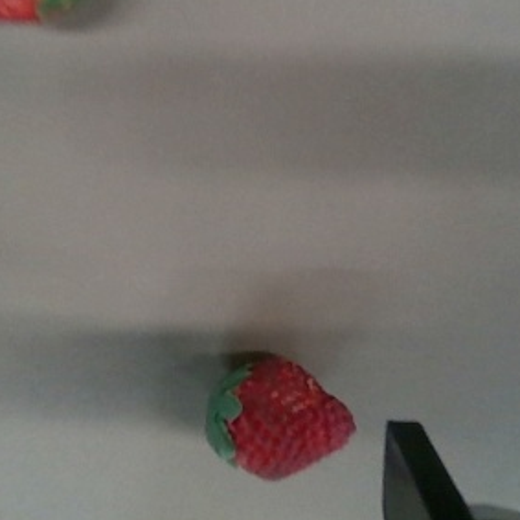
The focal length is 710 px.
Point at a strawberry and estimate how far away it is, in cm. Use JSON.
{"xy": [274, 421], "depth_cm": 18.8}
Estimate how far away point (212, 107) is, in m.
0.18
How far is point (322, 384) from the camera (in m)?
0.21
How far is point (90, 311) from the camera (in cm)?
20.1
